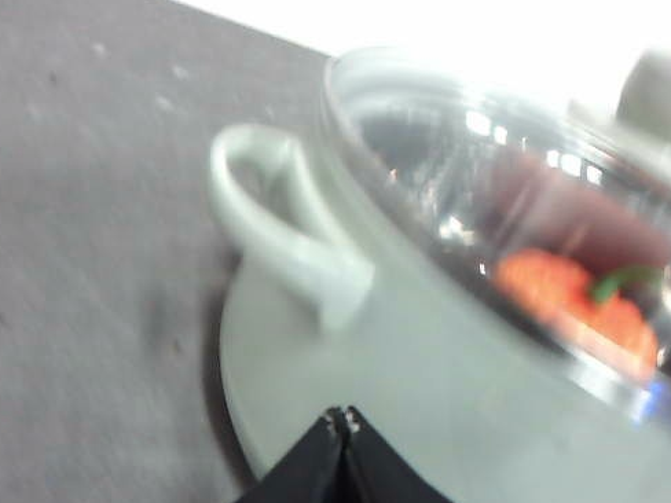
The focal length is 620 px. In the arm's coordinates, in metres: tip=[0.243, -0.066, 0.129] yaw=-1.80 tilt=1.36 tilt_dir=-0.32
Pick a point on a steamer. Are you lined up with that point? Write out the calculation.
Steamer: at (440, 384)
Where the gripper would land if lowered straight down: below the image
Gap right in the image ≈ 0.034 m
Gap up in the image ≈ 0.039 m
Image right, in the arm's axes = (cos(yaw), sin(yaw)) = (cos(-1.80), sin(-1.80)) = (-0.227, -0.974)
Image up, in the arm's axes = (-sin(yaw), cos(yaw)) = (0.974, -0.227)
Move = gap right · image right + gap up · image up = 0.034 · (-0.227, -0.974) + 0.039 · (0.974, -0.227) = (0.030, -0.042) m
Goal = tip + move = (0.243, -0.066) + (0.030, -0.042) = (0.273, -0.108) m
Distance to move = √(0.030² + (-0.042)²) = 0.052 m
Lined up (within 0.02 m)? 0.052 ≥ 0.02, so no
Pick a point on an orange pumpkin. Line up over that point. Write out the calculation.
Orange pumpkin: at (576, 305)
Where the gripper would land if lowered straight down: below the image
Gap right in the image ≈ 0.139 m
Gap up in the image ≈ 0.163 m
Image right, in the arm's axes = (cos(yaw), sin(yaw)) = (cos(-1.80), sin(-1.80)) = (-0.227, -0.974)
Image up, in the arm's axes = (-sin(yaw), cos(yaw)) = (0.974, -0.227)
Move = gap right · image right + gap up · image up = 0.139 · (-0.227, -0.974) + 0.163 · (0.974, -0.227) = (0.127, -0.172) m
Goal = tip + move = (0.243, -0.066) + (0.127, -0.172) = (0.370, -0.238) m
Distance to move = √(0.127² + (-0.172)²) = 0.214 m
Lined up already (within 0.02 m)? 0.214 ≥ 0.02, so no
